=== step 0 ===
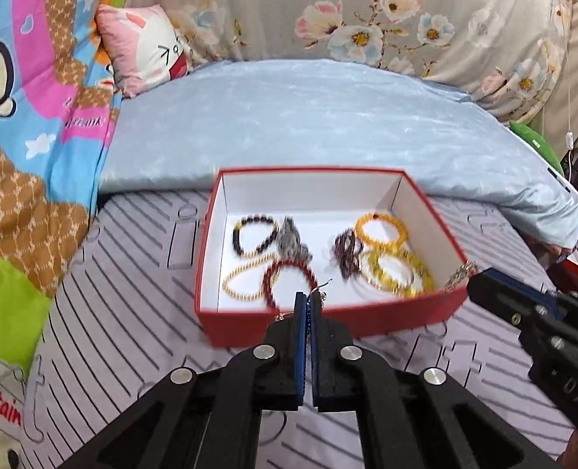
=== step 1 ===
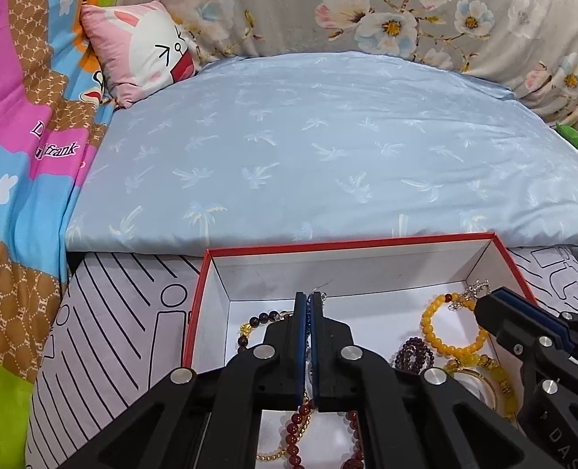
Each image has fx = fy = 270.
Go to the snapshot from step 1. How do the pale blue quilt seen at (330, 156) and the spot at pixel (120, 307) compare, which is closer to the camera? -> the spot at pixel (120, 307)
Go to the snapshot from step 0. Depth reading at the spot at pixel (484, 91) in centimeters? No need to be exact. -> 83 cm
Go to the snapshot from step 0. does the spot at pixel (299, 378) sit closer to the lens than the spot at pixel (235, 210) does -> yes
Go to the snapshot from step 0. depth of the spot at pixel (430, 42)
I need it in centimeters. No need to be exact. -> 78 cm
